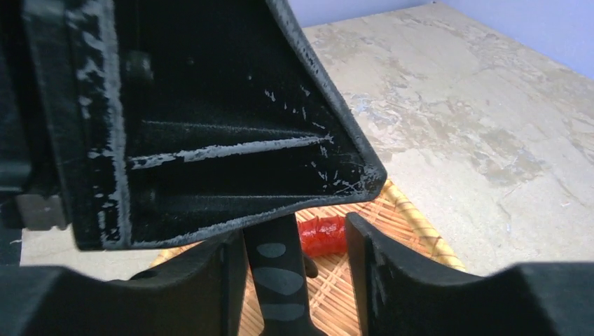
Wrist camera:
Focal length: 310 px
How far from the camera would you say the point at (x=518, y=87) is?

around 415 mm

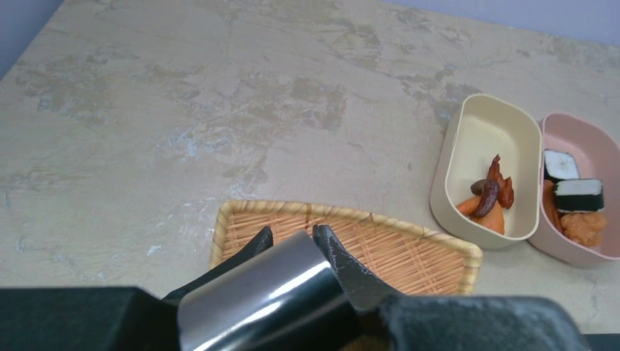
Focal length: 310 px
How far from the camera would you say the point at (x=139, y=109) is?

around 358 mm

